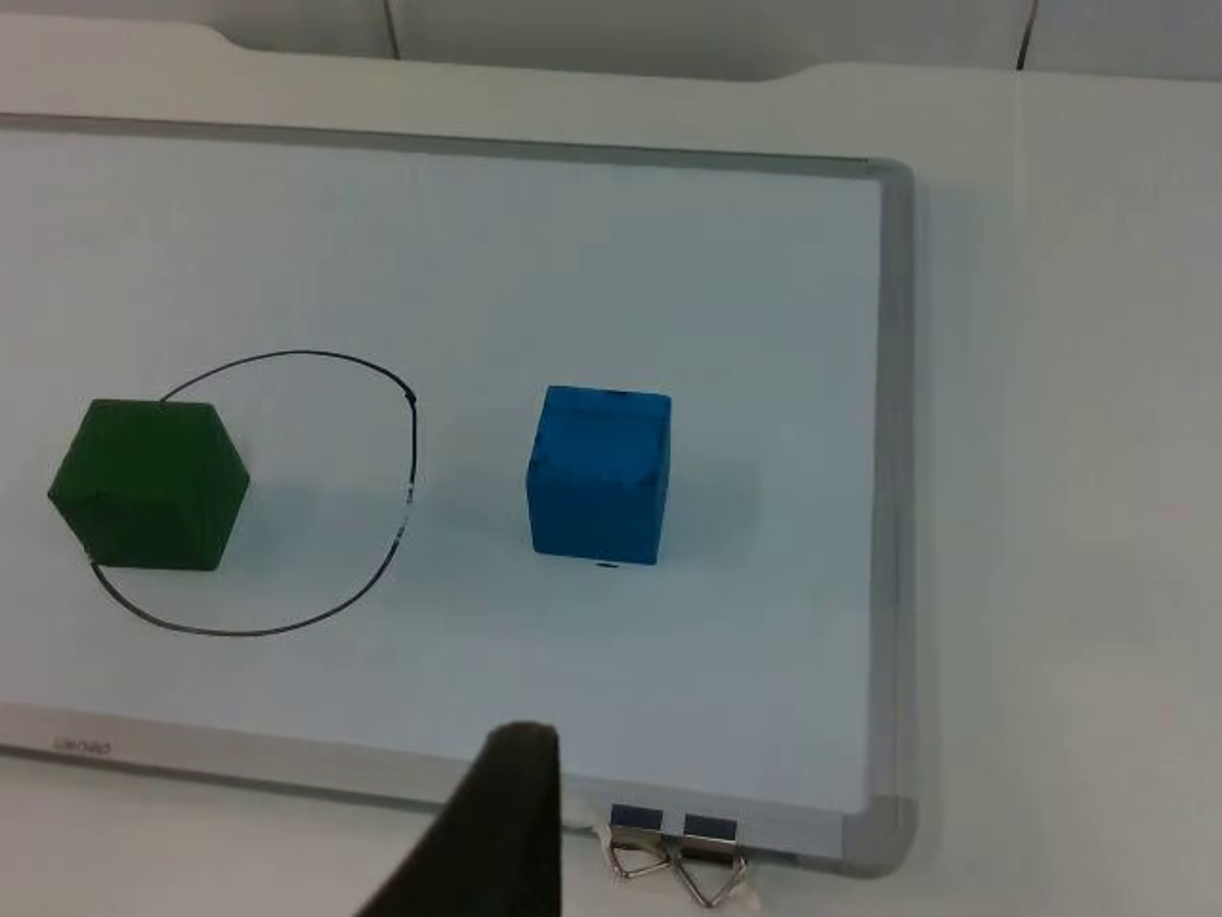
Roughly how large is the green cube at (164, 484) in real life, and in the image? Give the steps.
Actual span ≈ 7.5 cm
Edges: (54, 481), (247, 487)
Apparent span = √((247 − 54)² + (487 − 481)²) = 193 px
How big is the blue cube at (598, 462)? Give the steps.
Actual span ≈ 6.8 cm
Edges: (591, 558), (605, 390)
Apparent span = √((605 − 591)² + (558 − 390)²) = 169 px
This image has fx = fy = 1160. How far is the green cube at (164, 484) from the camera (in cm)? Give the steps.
Distance from the camera = focal length × actual span ÷ apparent span = 1160 × 7.5 ÷ 193 = 45.1 cm
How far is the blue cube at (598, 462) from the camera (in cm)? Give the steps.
Distance from the camera = focal length × actual span ÷ apparent span = 1160 × 6.8 ÷ 169 = 46.7 cm
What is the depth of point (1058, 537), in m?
0.48
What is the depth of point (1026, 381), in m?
0.53
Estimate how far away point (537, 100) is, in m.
0.70
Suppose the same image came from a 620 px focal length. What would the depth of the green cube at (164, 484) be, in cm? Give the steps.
Distance from the camera = focal length × actual span ÷ apparent span = 620 × 7.5 ÷ 193 = 24.1 cm
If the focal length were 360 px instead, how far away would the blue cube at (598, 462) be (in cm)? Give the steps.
Distance from the camera = focal length × actual span ÷ apparent span = 360 × 6.8 ÷ 169 = 14.5 cm
